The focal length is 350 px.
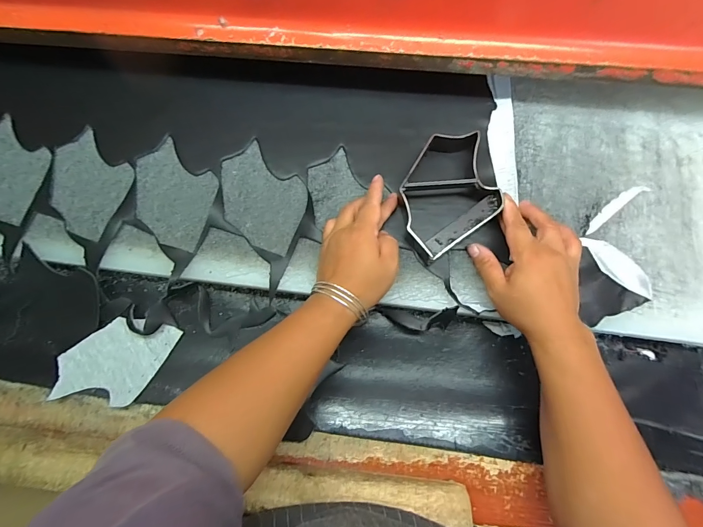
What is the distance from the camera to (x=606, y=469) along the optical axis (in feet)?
0.95

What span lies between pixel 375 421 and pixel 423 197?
0.26m

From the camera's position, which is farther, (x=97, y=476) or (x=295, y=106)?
(x=295, y=106)

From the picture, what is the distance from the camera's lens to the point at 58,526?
0.17 m

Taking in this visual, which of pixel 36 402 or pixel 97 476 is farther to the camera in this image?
pixel 36 402

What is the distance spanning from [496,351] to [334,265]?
223 millimetres

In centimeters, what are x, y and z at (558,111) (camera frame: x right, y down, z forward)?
(25.5, -18.8, 42.7)

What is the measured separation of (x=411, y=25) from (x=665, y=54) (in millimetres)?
257

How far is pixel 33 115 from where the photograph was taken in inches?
17.12

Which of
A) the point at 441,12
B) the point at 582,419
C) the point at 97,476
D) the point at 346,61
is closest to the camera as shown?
the point at 97,476

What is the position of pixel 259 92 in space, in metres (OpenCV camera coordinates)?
(-0.120, -0.223, 0.453)

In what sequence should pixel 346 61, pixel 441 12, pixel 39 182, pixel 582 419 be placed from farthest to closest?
pixel 39 182 > pixel 346 61 > pixel 441 12 > pixel 582 419

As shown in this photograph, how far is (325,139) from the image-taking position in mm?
429

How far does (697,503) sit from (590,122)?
43.0 cm

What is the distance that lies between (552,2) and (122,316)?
1.856ft

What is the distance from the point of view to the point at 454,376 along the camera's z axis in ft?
1.32

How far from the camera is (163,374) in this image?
1.321 feet

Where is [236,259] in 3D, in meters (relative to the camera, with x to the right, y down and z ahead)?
(-0.134, -0.004, 0.404)

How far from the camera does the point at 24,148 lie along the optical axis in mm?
429

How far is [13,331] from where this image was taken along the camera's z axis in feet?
1.35

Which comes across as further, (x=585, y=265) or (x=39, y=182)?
(x=39, y=182)

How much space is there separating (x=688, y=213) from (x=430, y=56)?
13.58 inches

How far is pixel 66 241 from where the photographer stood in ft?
1.34
